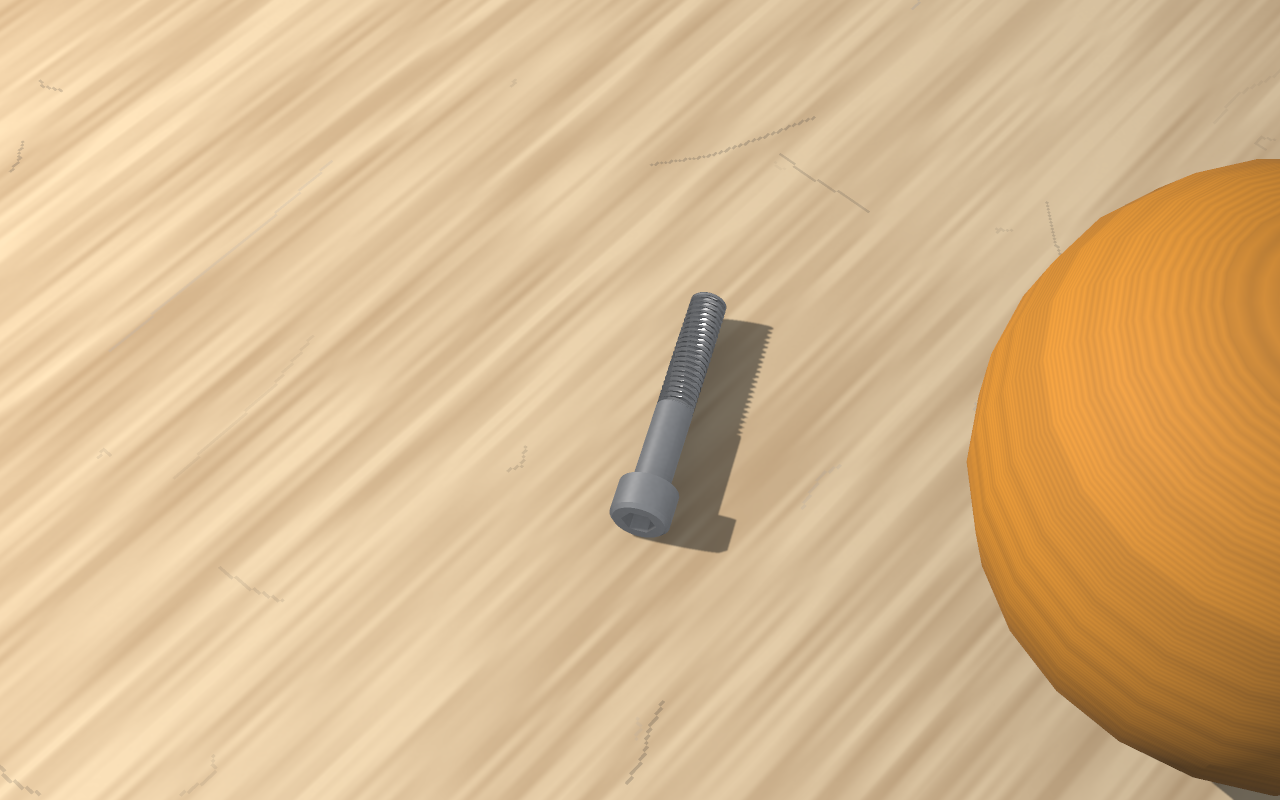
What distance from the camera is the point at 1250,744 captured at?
0.257m

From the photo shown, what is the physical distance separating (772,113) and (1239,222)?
0.118 metres

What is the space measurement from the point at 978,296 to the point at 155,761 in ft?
0.482

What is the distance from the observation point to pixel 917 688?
0.305 metres

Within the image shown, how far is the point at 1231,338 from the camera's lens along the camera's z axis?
0.248 m

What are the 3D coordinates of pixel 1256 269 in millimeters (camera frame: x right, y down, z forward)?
(74, -16, 253)

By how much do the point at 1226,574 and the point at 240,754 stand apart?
0.137 meters

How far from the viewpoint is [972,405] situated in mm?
331

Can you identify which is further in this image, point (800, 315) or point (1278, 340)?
point (800, 315)

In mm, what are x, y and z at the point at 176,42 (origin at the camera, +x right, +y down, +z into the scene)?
(-80, -62, 367)

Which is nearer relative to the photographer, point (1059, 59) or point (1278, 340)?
point (1278, 340)

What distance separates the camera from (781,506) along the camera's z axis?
32.0 cm

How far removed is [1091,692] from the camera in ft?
0.878

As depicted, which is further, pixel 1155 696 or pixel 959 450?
pixel 959 450

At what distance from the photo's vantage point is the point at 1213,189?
0.267 metres

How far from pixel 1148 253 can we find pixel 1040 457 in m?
0.028

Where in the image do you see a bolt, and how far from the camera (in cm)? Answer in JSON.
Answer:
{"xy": [669, 425], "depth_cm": 31.9}

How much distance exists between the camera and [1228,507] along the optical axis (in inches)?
9.61
